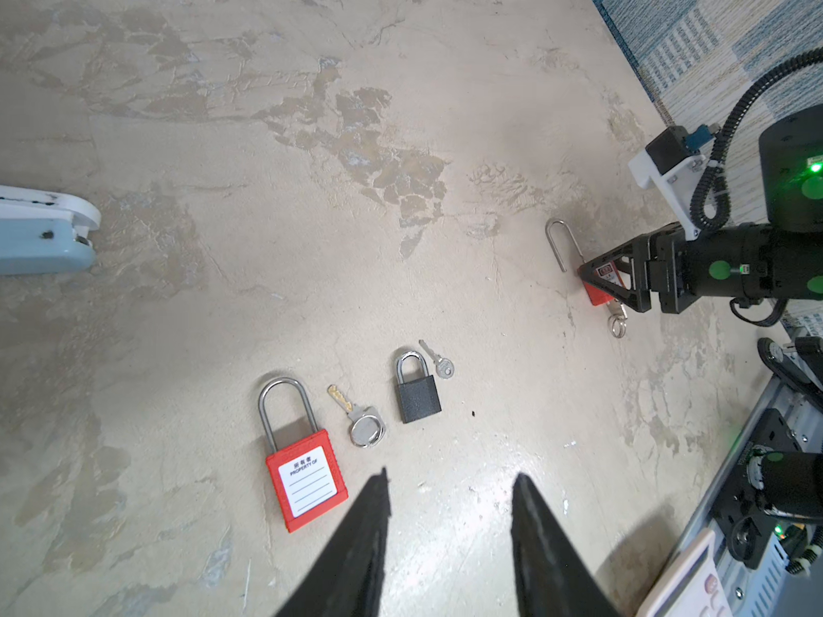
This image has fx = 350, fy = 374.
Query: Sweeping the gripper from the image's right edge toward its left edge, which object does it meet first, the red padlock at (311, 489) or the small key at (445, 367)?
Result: the small key
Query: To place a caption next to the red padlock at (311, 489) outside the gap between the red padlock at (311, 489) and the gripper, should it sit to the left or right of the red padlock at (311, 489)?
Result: left
